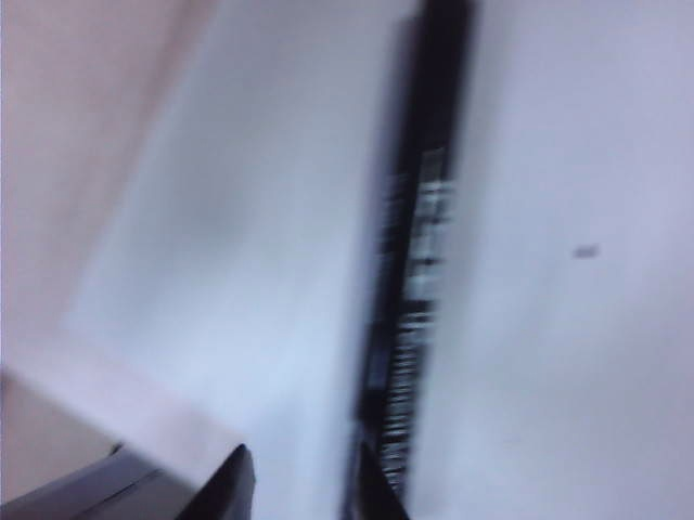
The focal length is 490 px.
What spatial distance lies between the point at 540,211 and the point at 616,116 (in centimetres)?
3.0

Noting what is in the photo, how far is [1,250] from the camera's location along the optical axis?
0.158 metres

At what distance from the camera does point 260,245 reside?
0.143 meters

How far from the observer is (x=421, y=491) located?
13.6 cm

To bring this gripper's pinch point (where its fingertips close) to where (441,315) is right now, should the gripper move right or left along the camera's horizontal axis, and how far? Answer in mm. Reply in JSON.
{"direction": "right", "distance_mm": 33}

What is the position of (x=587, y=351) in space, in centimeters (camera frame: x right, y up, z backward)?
(6.1, -2.4, -12.8)

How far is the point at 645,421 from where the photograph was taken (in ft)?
0.414

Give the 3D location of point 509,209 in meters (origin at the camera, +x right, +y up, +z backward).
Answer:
(0.041, 0.013, -0.131)

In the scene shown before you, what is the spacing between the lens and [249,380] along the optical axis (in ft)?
0.472

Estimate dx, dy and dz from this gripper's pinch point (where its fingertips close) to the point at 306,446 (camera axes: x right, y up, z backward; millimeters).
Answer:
(-4, -17, -45)

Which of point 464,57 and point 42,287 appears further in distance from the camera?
point 42,287

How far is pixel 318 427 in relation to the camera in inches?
5.53

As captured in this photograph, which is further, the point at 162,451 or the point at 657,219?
the point at 162,451

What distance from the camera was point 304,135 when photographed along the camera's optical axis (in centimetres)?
14.0

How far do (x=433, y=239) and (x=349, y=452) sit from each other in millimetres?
64

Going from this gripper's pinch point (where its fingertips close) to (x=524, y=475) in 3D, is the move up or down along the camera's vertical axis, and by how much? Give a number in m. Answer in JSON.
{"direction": "down", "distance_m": 0.020}

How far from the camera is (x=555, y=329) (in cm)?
13.0

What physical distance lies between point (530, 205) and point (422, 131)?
0.035 meters

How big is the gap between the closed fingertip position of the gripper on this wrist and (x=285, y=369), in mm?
48

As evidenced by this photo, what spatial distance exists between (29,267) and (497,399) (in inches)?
5.77

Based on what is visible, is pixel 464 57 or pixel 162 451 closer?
pixel 464 57

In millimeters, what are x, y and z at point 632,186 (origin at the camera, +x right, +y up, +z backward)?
(71, 18, -126)

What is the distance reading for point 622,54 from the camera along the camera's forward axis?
126mm

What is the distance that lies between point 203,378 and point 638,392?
0.119 meters

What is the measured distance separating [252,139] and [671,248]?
11.6cm
